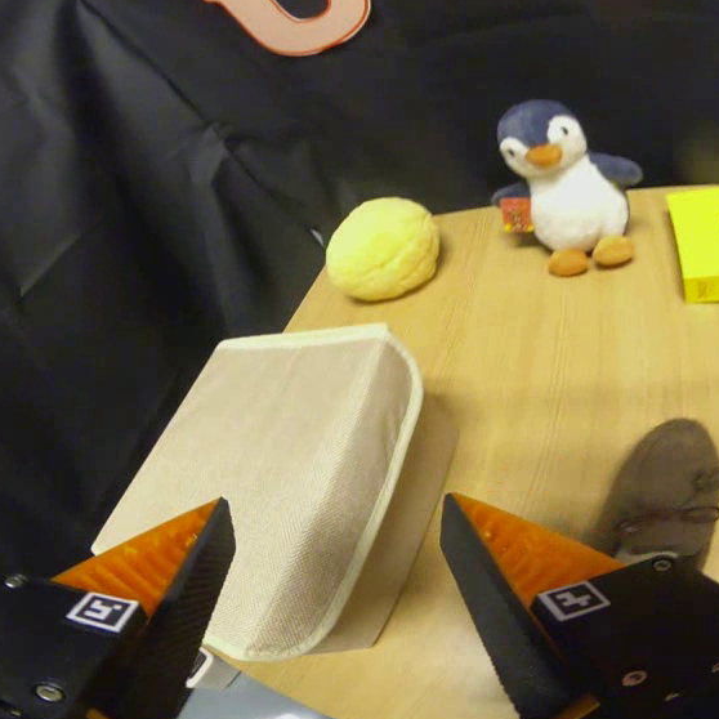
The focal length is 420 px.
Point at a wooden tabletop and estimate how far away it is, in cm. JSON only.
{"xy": [566, 367], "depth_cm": 38.6}
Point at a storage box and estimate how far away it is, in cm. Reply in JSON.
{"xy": [284, 469], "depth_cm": 25.2}
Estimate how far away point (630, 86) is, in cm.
39.5
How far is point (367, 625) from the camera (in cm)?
25.6
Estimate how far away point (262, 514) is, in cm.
23.2
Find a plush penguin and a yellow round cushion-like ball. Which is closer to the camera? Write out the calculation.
Plush penguin: pixel (566, 190), depth: about 40.8 cm
Yellow round cushion-like ball: pixel (383, 248), depth: about 54.1 cm
Compare the depths: 40.8 < 54.1
Answer: plush penguin
